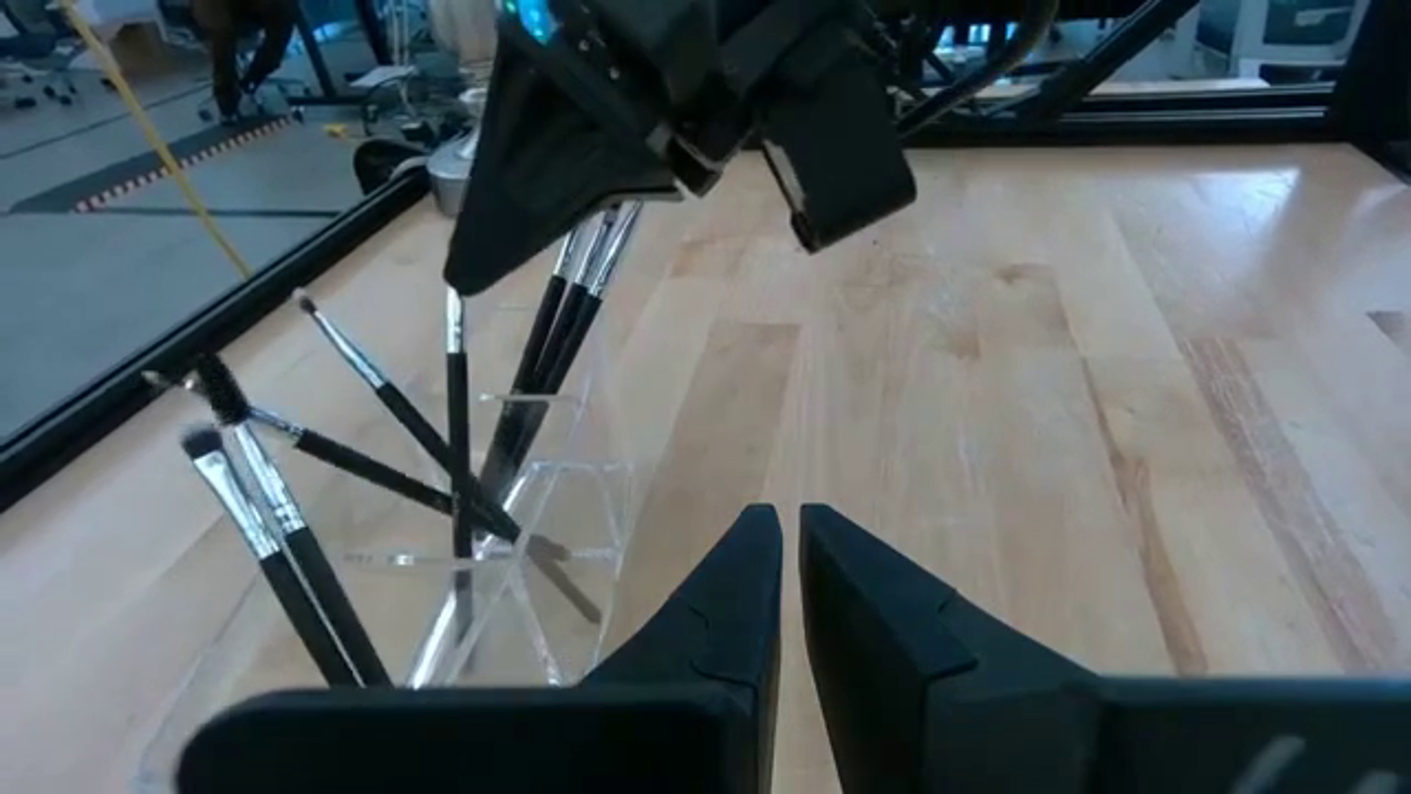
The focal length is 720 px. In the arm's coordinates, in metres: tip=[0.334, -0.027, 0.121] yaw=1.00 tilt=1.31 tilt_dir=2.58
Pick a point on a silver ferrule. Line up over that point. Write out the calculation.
Silver ferrule: at (212, 464)
Where the gripper would land: below the image
Gap right in the image ≈ -0.136 m
Gap up in the image ≈ 0.059 m
Image right, in the arm's axes = (cos(yaw), sin(yaw)) = (cos(1.00), sin(1.00)) = (0.540, 0.841)
Image up, in the arm's axes = (-sin(yaw), cos(yaw)) = (-0.841, 0.540)
Move = gap right · image right + gap up · image up = -0.136 · (0.540, 0.841) + 0.059 · (-0.841, 0.540) = (-0.123, -0.083) m
New position = tip + move = (0.334, -0.027) + (-0.123, -0.083) = (0.211, -0.110) m
Length of the move = √((-0.123)² + (-0.083)²) = 0.148 m
Lined up before the move (within 0.02 m)? 0.148 ≥ 0.02, so no
